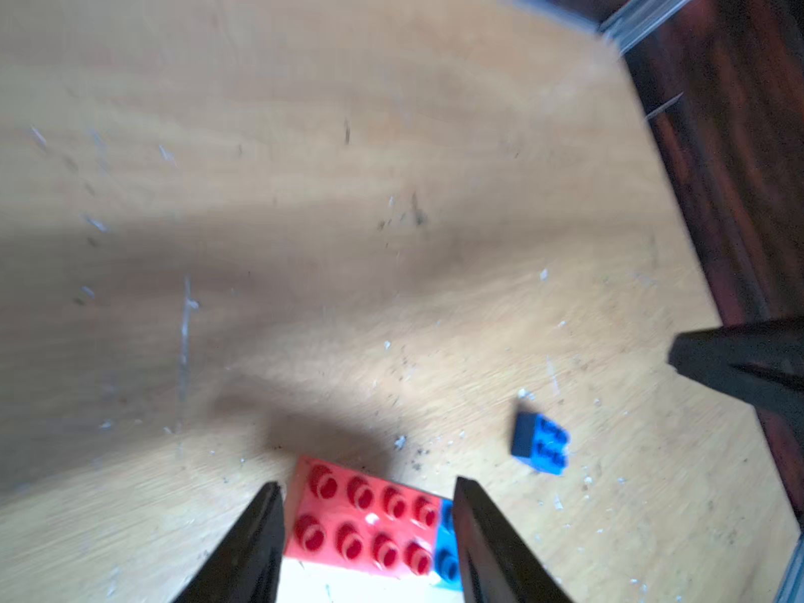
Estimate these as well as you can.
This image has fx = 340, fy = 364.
Q: From the camera's spot, on which side of the red block at (x=363, y=522) should I tell someone to look for the dark blue square brick at (x=540, y=440), left or right?
A: right
Q: With a horizontal ruler's zero at the left edge of the photo, which has the larger reading, the dark blue square brick at (x=540, y=440) or the red block at (x=363, y=522)?
A: the dark blue square brick
Q: If an ultrasonic sensor beside the lens pinged both, which echo would return last: the dark blue square brick at (x=540, y=440) or the red block at (x=363, y=522)?
A: the dark blue square brick
Q: If you set aside whichever of the red block at (x=363, y=522) and the dark blue square brick at (x=540, y=440) is farther from the camera, is the dark blue square brick at (x=540, y=440) what remains?
A: no
